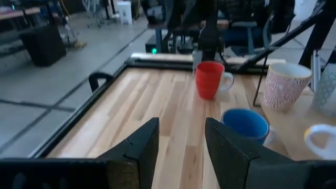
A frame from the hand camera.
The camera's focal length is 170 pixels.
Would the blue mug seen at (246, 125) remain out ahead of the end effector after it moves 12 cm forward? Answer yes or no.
yes

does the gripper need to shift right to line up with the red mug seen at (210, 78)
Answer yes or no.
yes

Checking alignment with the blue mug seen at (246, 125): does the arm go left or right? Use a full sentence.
With the gripper as reference, the blue mug seen at (246, 125) sits to the right.

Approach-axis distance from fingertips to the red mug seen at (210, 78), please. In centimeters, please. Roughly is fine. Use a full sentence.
Along the gripper's pointing direction, the red mug seen at (210, 78) lies ahead of the fingertips by 40 cm.

